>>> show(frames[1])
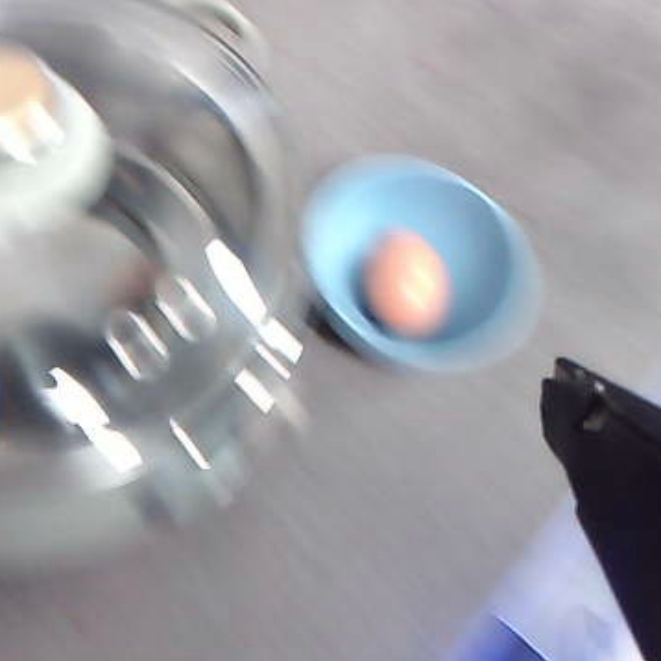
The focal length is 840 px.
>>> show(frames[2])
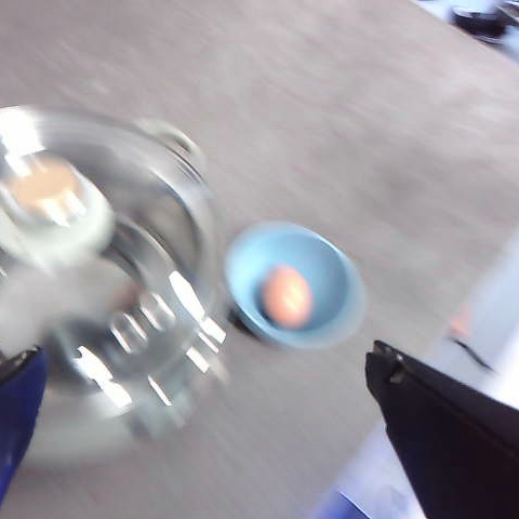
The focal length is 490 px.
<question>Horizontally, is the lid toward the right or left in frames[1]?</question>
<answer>Left.</answer>
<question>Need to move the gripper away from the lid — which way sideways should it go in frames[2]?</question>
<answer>Right.</answer>
